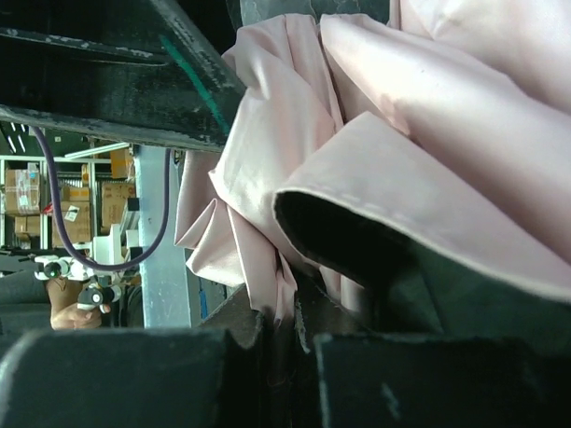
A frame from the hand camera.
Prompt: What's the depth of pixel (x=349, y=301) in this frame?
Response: Close to 0.103 meters.

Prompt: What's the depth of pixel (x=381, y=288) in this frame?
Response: Close to 0.105 meters.

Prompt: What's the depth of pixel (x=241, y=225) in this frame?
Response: Close to 0.106 meters.

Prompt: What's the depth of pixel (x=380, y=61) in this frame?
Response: Close to 0.109 meters.

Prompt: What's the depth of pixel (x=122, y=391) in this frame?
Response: Close to 0.031 meters.

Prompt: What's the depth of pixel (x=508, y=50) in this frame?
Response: Close to 0.097 meters.

